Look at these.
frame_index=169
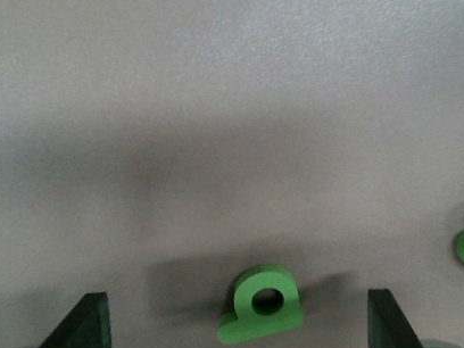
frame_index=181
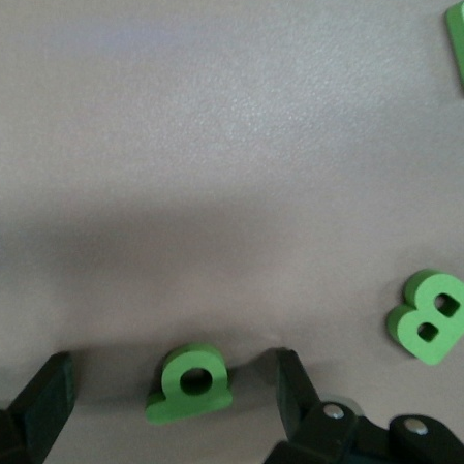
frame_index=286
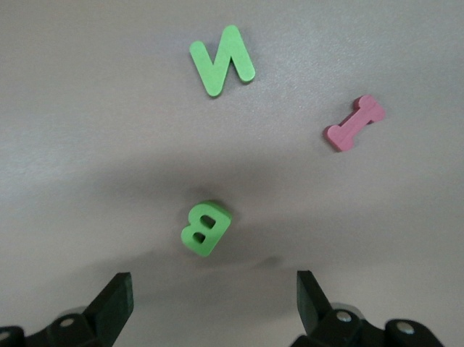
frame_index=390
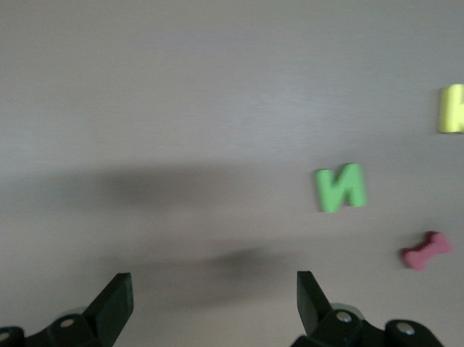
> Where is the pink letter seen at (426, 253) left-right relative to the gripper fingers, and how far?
6.0 inches right
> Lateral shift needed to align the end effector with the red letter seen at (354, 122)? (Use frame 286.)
3.1 inches right
